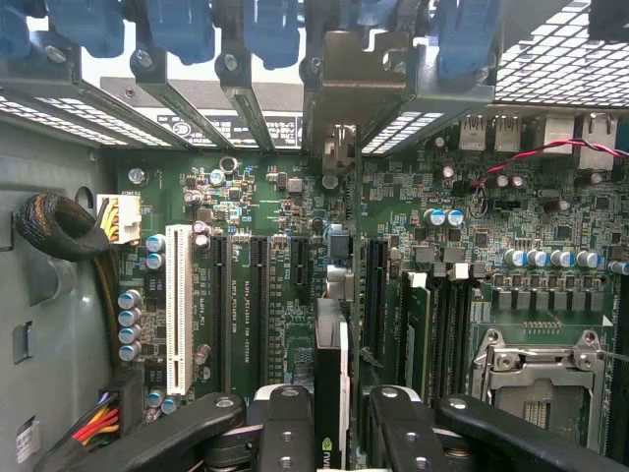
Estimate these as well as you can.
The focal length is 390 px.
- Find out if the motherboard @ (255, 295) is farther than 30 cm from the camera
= no
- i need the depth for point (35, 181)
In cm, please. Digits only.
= 14.9
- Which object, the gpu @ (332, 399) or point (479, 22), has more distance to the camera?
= gpu @ (332, 399)
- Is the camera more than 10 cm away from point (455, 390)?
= yes
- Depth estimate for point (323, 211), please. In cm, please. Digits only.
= 20.5
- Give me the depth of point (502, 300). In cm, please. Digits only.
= 20.7
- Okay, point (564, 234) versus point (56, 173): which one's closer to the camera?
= point (56, 173)
